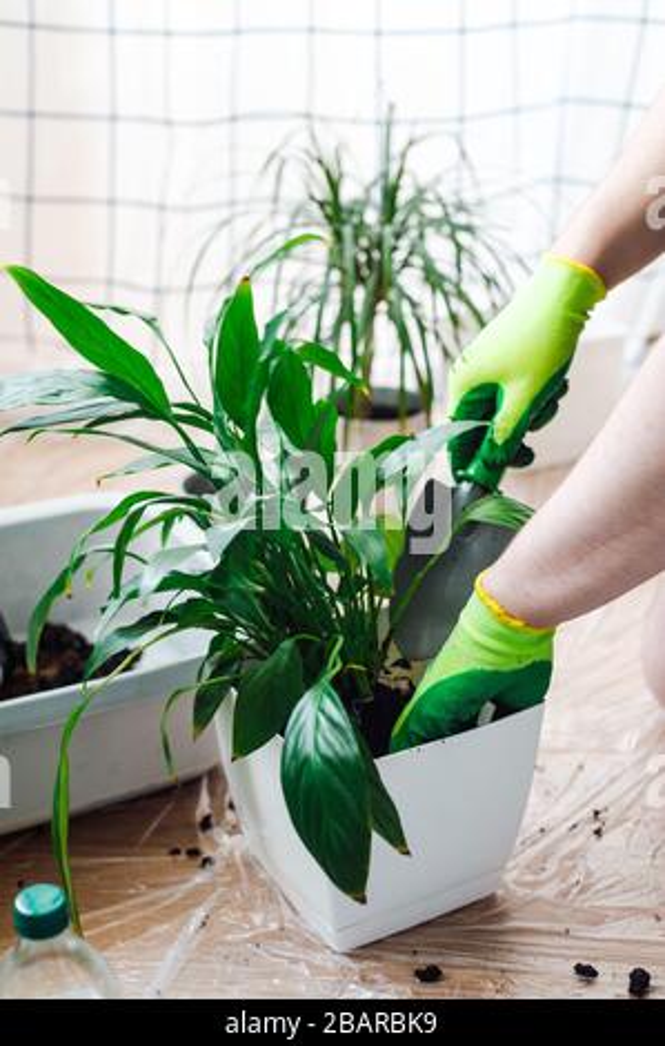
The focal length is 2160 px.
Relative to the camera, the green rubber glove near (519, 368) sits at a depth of 1.66 m.
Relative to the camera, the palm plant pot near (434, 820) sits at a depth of 1.52 m.
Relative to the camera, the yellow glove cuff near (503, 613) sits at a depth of 1.47 m.
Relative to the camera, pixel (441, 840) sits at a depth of 1.54 m.
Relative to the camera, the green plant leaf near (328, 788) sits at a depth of 1.36 m.
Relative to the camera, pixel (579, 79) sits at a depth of 2.42 m.
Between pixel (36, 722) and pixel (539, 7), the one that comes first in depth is pixel (36, 722).
